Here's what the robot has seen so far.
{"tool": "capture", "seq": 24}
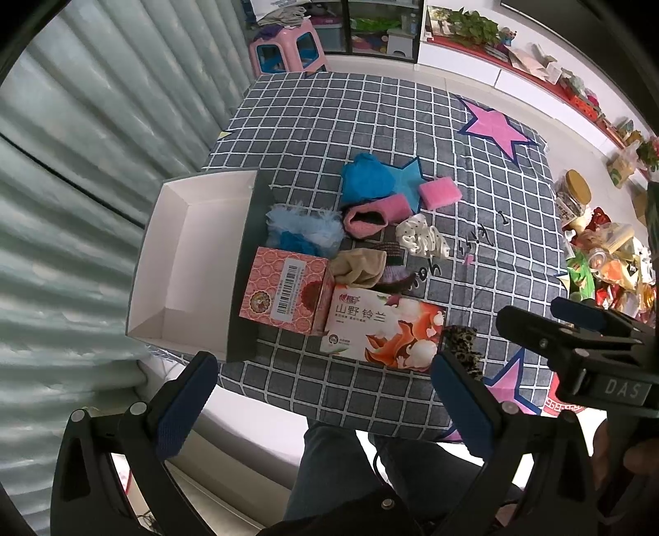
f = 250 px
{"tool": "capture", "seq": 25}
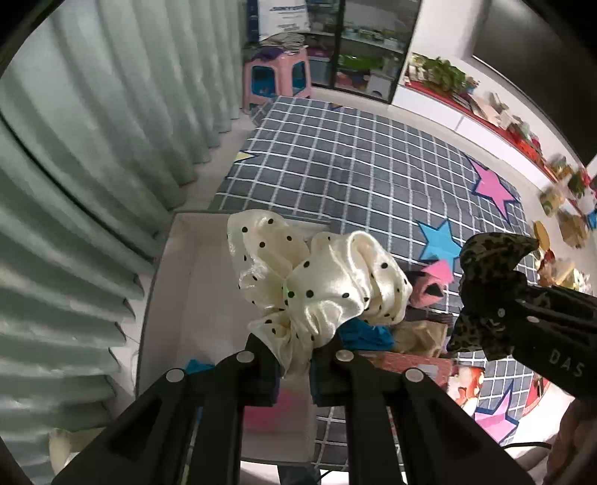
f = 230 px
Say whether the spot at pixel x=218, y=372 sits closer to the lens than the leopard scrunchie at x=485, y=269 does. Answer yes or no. Yes
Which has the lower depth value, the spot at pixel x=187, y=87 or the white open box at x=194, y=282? The white open box at x=194, y=282
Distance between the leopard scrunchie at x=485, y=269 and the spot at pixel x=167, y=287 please 318 millimetres
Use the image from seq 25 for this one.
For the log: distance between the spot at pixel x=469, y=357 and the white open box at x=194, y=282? 491 millimetres
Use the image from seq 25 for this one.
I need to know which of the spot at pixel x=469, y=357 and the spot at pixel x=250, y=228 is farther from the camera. The spot at pixel x=469, y=357
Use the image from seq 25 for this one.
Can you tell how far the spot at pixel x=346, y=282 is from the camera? 77 millimetres
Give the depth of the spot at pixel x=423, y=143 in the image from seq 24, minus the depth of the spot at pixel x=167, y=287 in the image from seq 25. 221 millimetres
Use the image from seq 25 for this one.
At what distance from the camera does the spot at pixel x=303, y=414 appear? 258 millimetres
